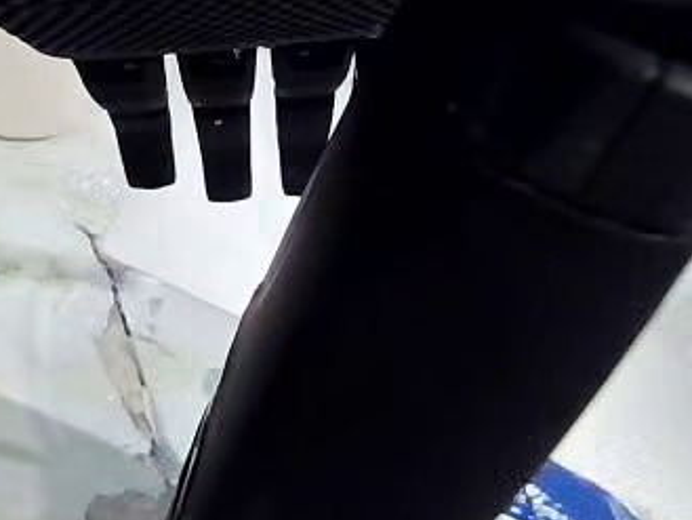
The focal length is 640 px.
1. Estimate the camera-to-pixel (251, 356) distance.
~7.4 cm
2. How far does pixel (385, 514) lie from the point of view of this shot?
~7.3 cm
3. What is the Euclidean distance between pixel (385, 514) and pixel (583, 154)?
~4.5 cm
